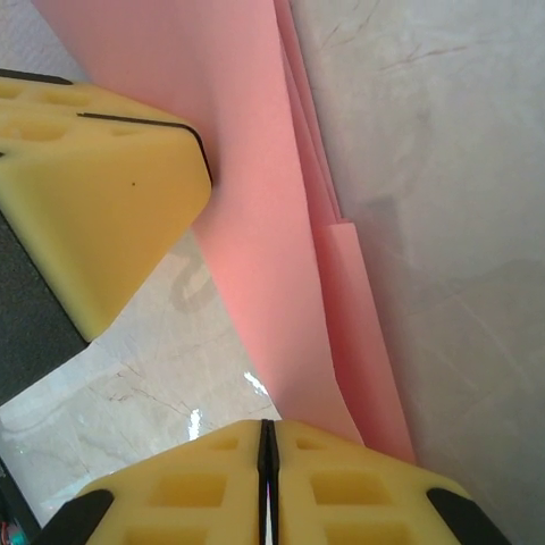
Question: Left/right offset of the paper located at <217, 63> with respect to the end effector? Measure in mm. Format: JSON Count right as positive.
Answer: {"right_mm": -10}

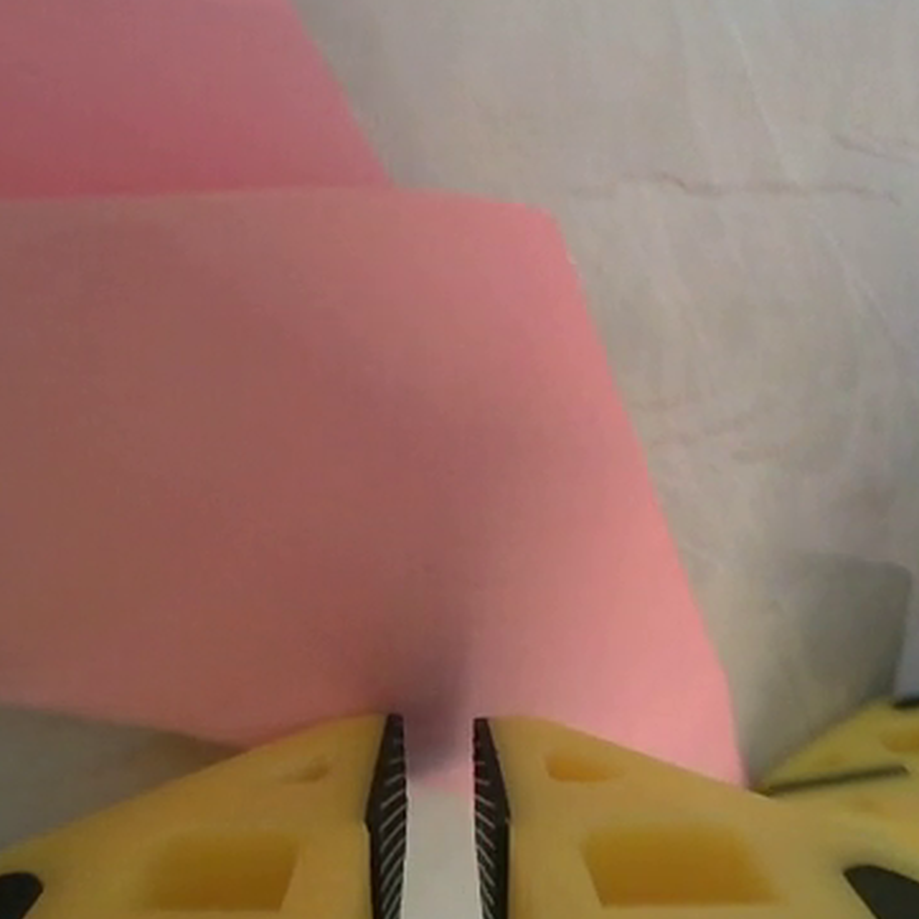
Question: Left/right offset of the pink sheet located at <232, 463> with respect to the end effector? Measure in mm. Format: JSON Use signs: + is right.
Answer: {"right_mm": -16}

